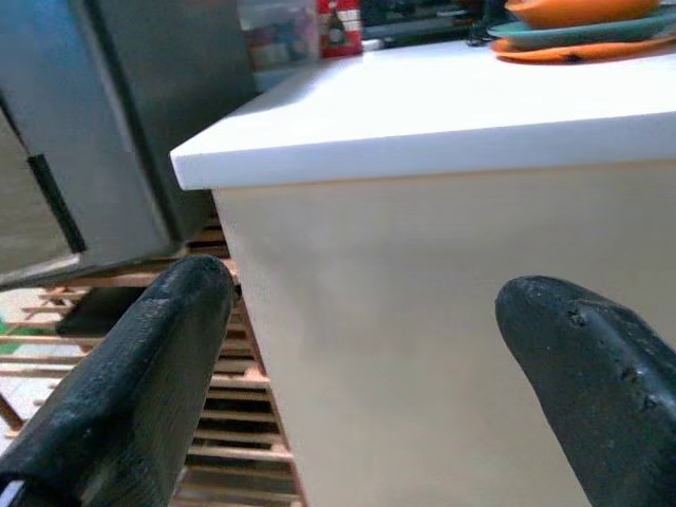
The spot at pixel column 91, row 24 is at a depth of 377 millimetres.
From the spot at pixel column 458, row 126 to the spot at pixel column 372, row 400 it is 334 millimetres.
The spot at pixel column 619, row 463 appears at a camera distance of 65 millimetres.
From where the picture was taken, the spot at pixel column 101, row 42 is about 385 millimetres away.
